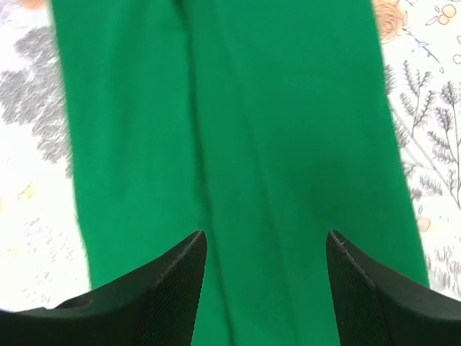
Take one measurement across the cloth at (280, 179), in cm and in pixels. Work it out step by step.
Real size ~ 24.9 cm
Edge pixels: (77, 204), (399, 165)
Apparent size = sqrt((399 - 77)**2 + (204 - 165)**2) = 324 px
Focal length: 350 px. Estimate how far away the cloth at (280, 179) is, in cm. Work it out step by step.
Distance = focal length * real size / apparent size = 350 * 24.9 / 324 = 26.9 cm
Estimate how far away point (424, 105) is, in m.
0.234
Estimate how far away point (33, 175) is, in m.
0.296
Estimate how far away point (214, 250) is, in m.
0.265
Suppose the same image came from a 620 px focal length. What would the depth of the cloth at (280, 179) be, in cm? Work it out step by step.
Distance = focal length * real size / apparent size = 620 * 24.9 / 324 = 47.6 cm
